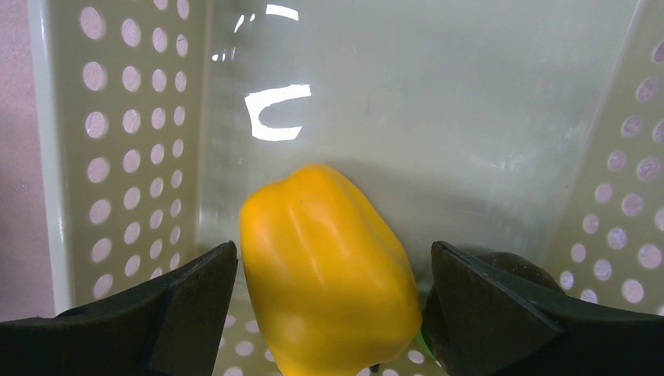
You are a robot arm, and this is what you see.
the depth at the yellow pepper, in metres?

0.118

